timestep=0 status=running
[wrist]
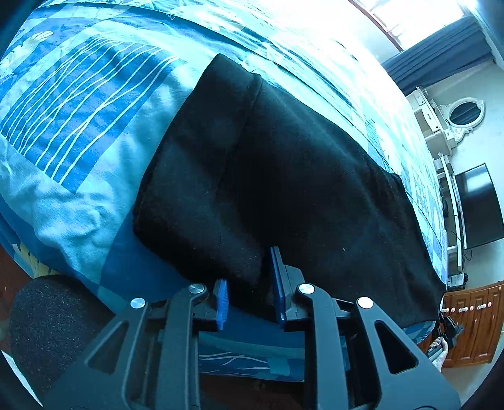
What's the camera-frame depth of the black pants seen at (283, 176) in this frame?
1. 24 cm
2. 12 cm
2.
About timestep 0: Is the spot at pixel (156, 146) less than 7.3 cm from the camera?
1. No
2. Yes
1.
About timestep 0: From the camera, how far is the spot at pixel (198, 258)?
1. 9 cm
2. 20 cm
1.
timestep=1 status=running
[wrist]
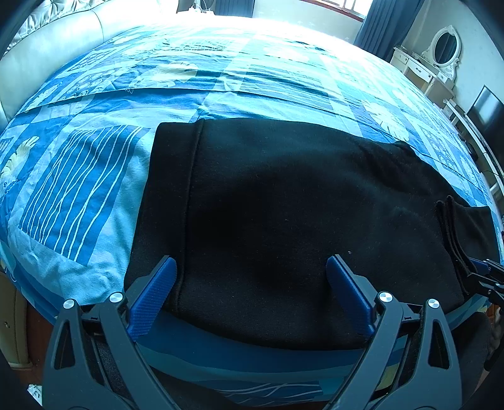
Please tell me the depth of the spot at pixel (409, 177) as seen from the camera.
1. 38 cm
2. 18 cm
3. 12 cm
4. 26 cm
2.
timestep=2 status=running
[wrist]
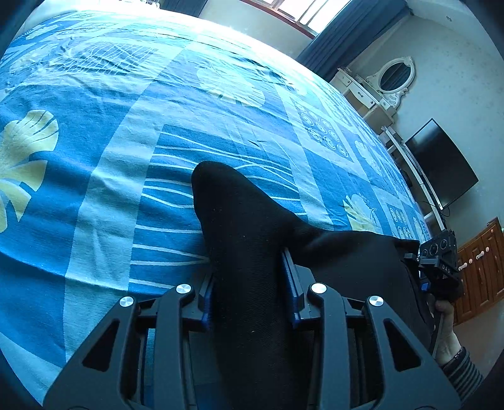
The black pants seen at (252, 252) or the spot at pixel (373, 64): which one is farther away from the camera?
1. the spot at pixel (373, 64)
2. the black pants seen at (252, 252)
1.
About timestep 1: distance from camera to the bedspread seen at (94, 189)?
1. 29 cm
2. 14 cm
2.
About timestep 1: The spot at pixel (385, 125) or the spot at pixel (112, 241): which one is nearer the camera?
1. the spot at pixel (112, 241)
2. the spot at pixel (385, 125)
1.
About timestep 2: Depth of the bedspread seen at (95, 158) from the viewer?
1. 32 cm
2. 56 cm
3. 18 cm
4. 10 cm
4.
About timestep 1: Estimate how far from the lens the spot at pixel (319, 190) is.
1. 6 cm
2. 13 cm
2.
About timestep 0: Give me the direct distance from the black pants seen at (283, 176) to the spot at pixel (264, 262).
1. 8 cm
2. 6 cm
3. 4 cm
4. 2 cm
2.
